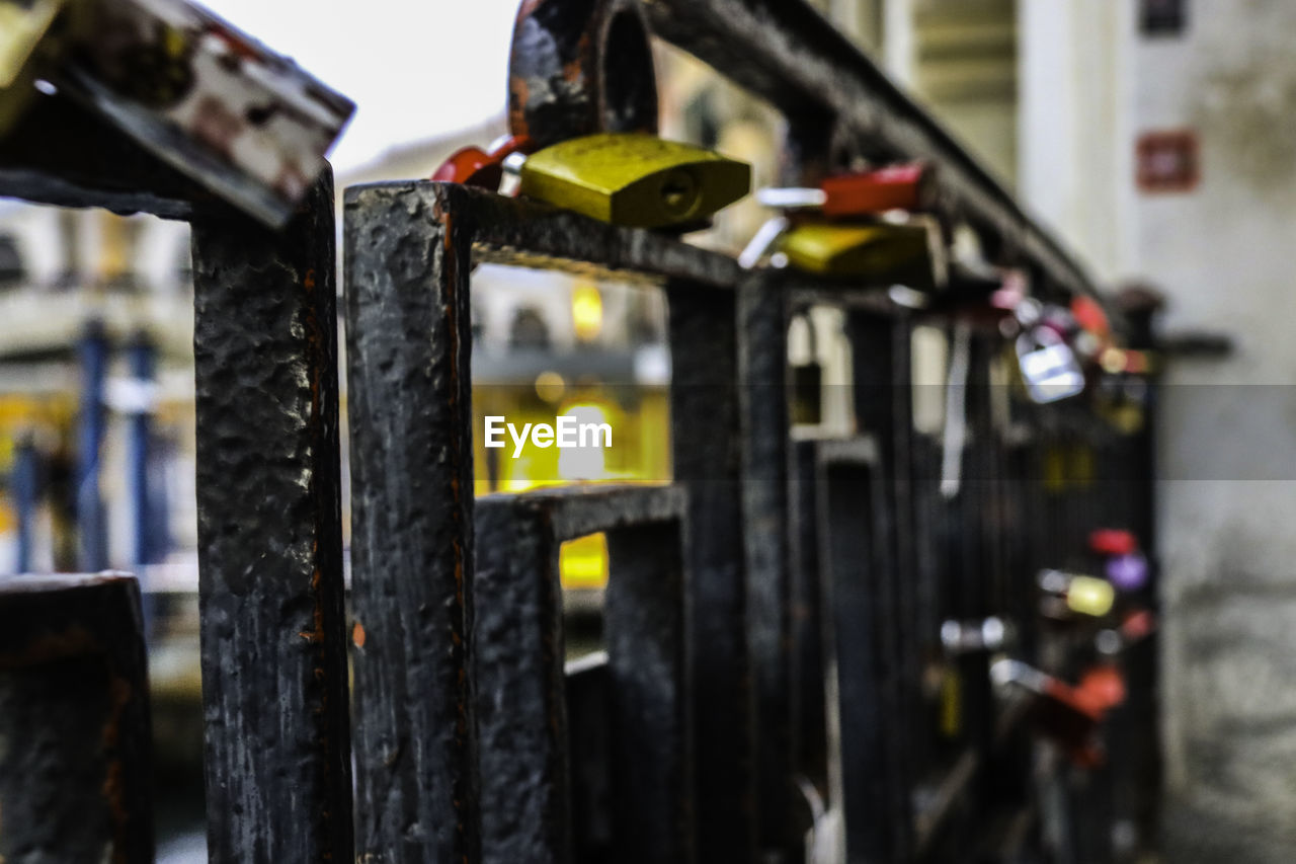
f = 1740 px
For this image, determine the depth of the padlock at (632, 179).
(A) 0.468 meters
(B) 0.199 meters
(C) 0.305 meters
(C) 0.305 meters
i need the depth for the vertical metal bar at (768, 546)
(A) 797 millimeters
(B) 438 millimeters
(B) 438 millimeters
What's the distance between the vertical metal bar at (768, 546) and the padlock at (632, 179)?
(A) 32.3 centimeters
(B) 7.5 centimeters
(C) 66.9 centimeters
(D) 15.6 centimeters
(D) 15.6 centimeters
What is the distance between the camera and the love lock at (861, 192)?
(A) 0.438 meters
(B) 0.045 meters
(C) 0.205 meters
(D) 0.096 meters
(A) 0.438 meters
